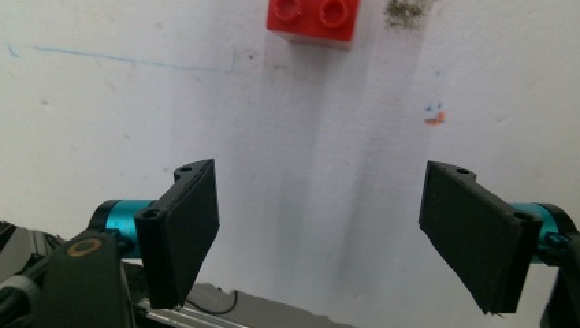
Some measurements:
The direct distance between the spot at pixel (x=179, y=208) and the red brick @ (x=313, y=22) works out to 8cm.
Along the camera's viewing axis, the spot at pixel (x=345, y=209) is 16cm out.
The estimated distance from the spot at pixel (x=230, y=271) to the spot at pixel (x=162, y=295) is 12cm.
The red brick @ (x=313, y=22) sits 11cm from the camera.
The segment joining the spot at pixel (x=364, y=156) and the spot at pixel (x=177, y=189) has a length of 10cm.
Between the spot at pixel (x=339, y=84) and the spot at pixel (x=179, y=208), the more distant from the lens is the spot at pixel (x=339, y=84).
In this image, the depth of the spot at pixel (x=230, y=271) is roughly 19cm.
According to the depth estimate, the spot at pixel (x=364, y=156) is 15cm from the camera.
